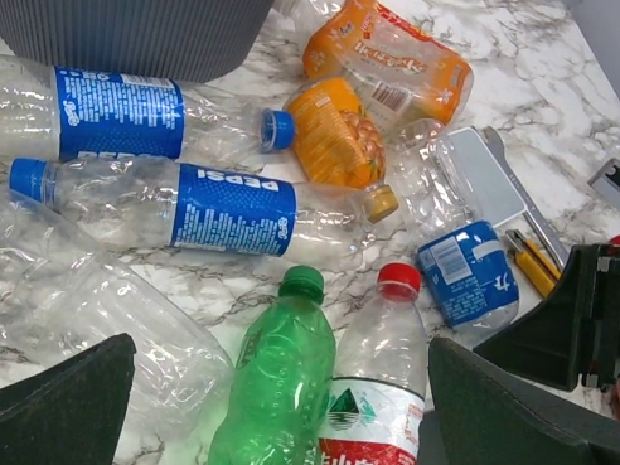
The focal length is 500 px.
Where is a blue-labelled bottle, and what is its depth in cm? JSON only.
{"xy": [463, 255], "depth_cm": 37.8}
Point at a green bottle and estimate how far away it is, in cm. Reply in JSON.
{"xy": [264, 450], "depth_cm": 25.2}
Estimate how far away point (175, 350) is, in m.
0.242
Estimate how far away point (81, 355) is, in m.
0.124
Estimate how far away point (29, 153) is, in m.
0.300
